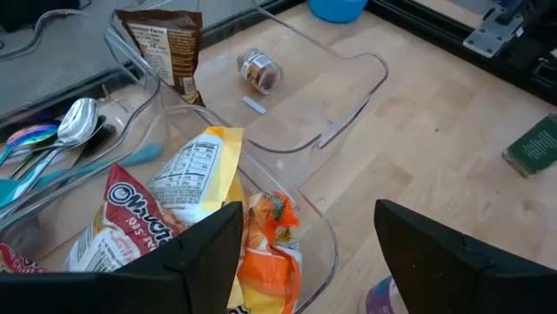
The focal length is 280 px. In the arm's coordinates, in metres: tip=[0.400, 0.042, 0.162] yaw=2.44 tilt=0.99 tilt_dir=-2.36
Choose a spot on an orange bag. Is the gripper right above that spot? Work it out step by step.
Orange bag: pixel (271, 255)
Going straight down, the gripper lands at: (281, 263)
Gap right in the picture ≈ -0.006 m
Gap up in the picture ≈ 0.004 m
Picture right, in the arm's axes = (cos(yaw), sin(yaw)) = (cos(2.44), sin(2.44)) = (-0.764, 0.645)
Picture up, in the arm's axes = (-sin(yaw), cos(yaw)) = (-0.645, -0.764)
Move = gap right × picture right + gap up × picture up = -0.006 × (-0.764, 0.645) + 0.004 × (-0.645, -0.764) = (0.002, -0.007) m
Goal = tip + move = (0.400, 0.042) + (0.002, -0.007) = (0.402, 0.035) m
Distance to move = √(0.002² + (-0.007)²) = 0.007 m
Lined up (within 0.02 m)? 0.007 < 0.02, so yes
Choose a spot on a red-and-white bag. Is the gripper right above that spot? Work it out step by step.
Red-and-white bag: pixel (143, 217)
Going straight down, the gripper lands at: (281, 263)
Gap right in the picture ≈ -0.080 m
Gap up in the picture ≈ 0.017 m
Picture right, in the arm's axes = (cos(yaw), sin(yaw)) = (cos(2.44), sin(2.44)) = (-0.764, 0.645)
Picture up, in the arm's axes = (-sin(yaw), cos(yaw)) = (-0.645, -0.764)
Move = gap right × picture right + gap up × picture up = -0.080 × (-0.764, 0.645) + 0.017 × (-0.645, -0.764) = (0.050, -0.065) m
Goal = tip + move = (0.400, 0.042) + (0.050, -0.065) = (0.450, -0.023) m
Distance to move = √(0.050² + (-0.065)²) = 0.082 m
Lined up (within 0.02 m)? 0.082 ≥ 0.02, so no
